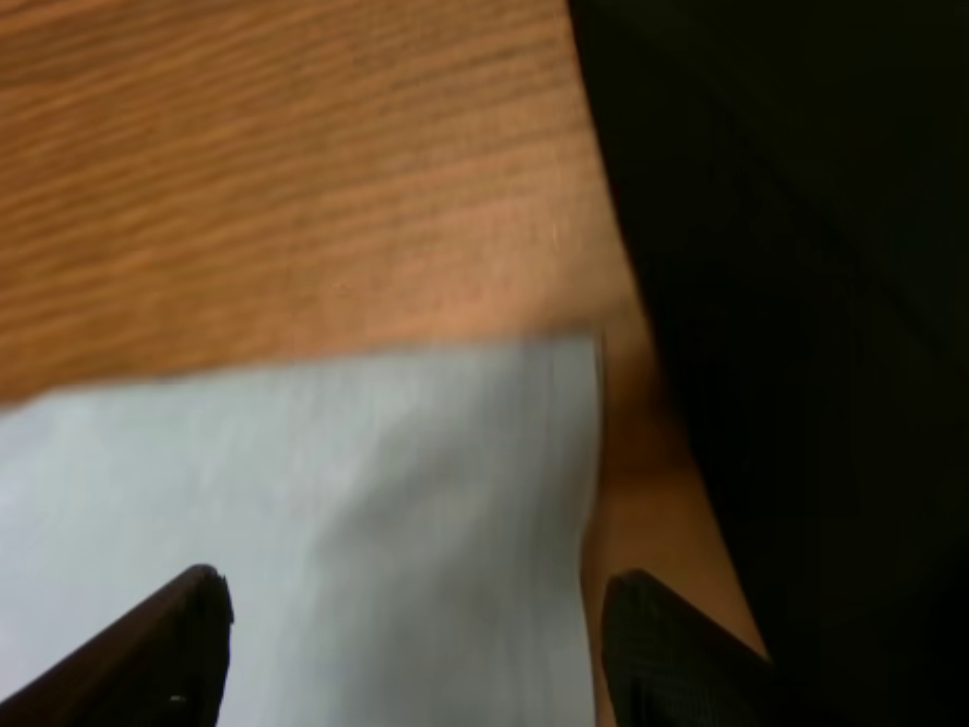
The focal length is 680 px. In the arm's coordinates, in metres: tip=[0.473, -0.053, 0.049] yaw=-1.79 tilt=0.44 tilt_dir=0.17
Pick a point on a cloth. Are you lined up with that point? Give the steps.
Cloth: pixel (370, 481)
Going straight down, the gripper lands at: (455, 516)
Error right in the image ≈ -0.018 m
Error up in the image ≈ 0.006 m
Image right, in the arm's axes = (cos(yaw), sin(yaw)) = (cos(-1.79), sin(-1.79)) = (-0.217, -0.976)
Image up, in the arm's axes = (-sin(yaw), cos(yaw)) = (0.976, -0.217)
Move = error right × image right + error up × image up = -0.018 × (-0.217, -0.976) + 0.006 × (0.976, -0.217) = (0.010, 0.016) m
Goal = tip + move = (0.473, -0.053) + (0.010, 0.016) = (0.483, -0.037) m
Length of the move = √(0.010² + 0.016²) = 0.019 m
Lined up (within 0.02 m)? 0.019 < 0.02, so yes
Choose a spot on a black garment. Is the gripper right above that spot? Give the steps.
Black garment: pixel (844, 120)
Going straight down, the gripper lands at: (455, 516)
Error right in the image ≈ 0.072 m
Error up in the image ≈ 0.077 m
Image right, in the arm's axes = (cos(yaw), sin(yaw)) = (cos(-1.79), sin(-1.79)) = (-0.217, -0.976)
Image up, in the arm's axes = (-sin(yaw), cos(yaw)) = (0.976, -0.217)
Move = error right × image right + error up × image up = 0.072 × (-0.217, -0.976) + 0.077 × (0.976, -0.217) = (0.060, -0.087) m
Goal = tip + move = (0.473, -0.053) + (0.060, -0.087) = (0.533, -0.140) m
Length of the move = √(0.060² + (-0.087)²) = 0.106 m
Lined up (within 0.02 m)? 0.106 ≥ 0.02, so no
